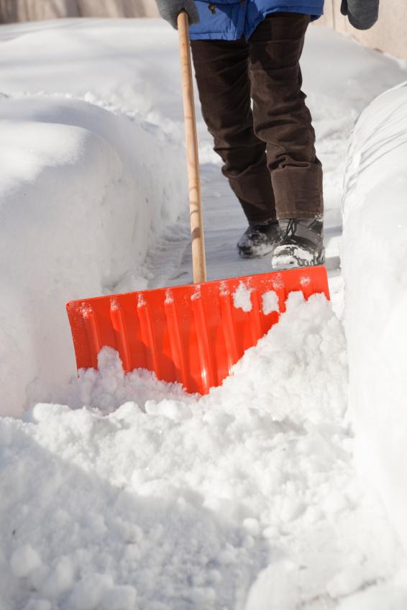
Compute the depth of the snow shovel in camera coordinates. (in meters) About 2.49 meters from the camera.
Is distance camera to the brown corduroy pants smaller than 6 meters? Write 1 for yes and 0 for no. 1
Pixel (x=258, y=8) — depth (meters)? It's 2.81 meters away.
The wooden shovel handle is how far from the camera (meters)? 2.78 meters from the camera.
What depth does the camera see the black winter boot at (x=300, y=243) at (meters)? The depth is 2.86 meters.
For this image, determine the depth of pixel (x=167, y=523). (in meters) Estimated at 1.99 meters.
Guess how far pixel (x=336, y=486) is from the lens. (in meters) The camera is 2.03 meters from pixel (x=336, y=486).
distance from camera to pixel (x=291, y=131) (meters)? 2.87 meters from the camera.
